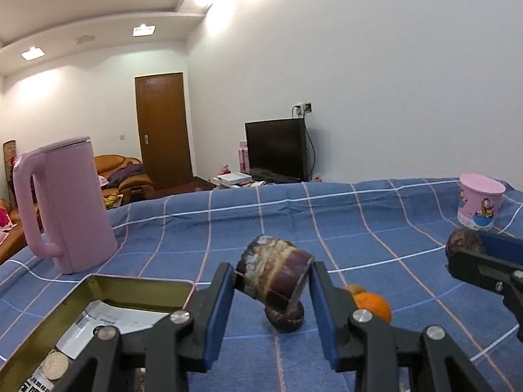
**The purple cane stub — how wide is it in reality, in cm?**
3.2 cm

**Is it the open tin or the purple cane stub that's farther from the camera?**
the open tin

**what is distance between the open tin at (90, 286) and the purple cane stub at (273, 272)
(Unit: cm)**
25.3 cm

